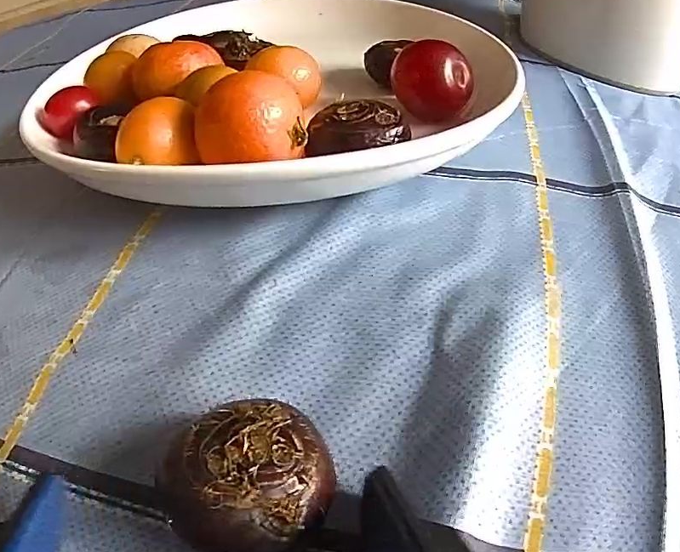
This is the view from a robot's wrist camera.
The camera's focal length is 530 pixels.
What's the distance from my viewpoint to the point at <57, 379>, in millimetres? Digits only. 149
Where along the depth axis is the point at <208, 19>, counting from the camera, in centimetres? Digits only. 33.5
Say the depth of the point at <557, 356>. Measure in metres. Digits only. 0.154
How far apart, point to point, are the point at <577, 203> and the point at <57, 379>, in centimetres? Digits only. 21.5
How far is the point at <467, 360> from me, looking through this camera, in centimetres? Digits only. 15.3
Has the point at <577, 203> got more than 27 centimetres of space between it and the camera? nope
